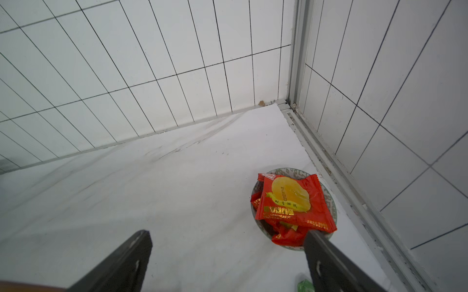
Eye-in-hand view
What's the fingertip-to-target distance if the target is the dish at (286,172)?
My estimate: 21.2 cm.

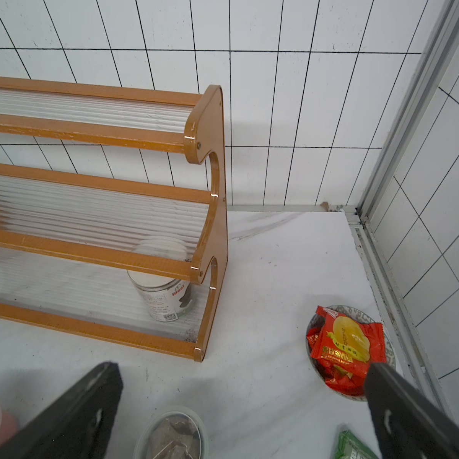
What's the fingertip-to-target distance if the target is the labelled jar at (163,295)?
My estimate: 28.4 cm.

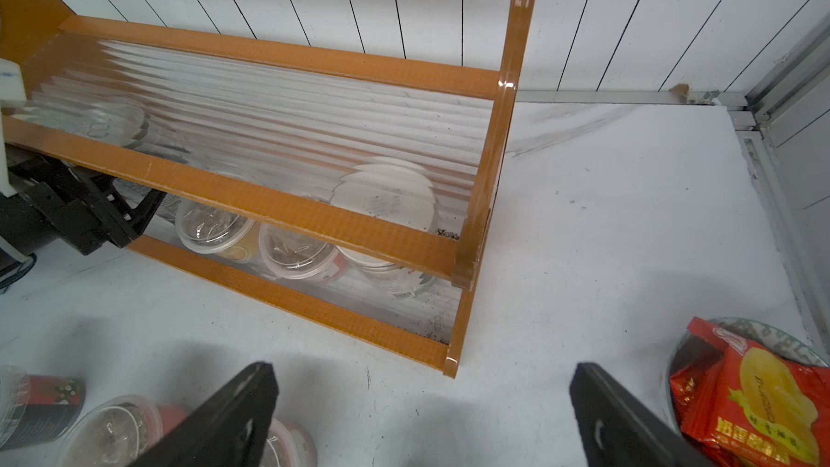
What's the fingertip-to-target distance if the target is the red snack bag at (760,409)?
My estimate: 24.3 cm.

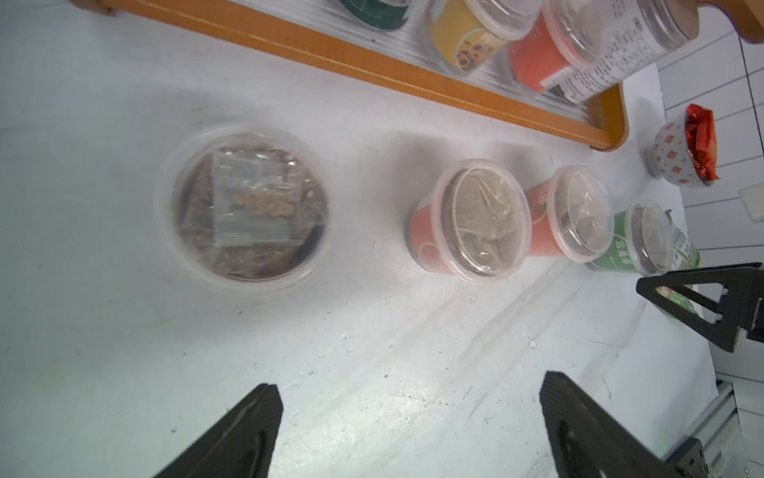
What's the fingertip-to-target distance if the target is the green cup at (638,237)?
My estimate: 30.6 cm.

